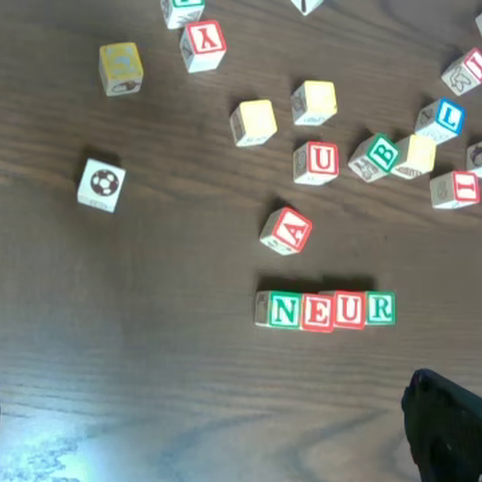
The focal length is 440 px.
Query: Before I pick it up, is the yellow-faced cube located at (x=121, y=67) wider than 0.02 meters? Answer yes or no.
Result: Yes
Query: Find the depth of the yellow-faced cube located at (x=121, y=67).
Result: 0.354 meters
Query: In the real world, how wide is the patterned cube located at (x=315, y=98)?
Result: 0.041 meters
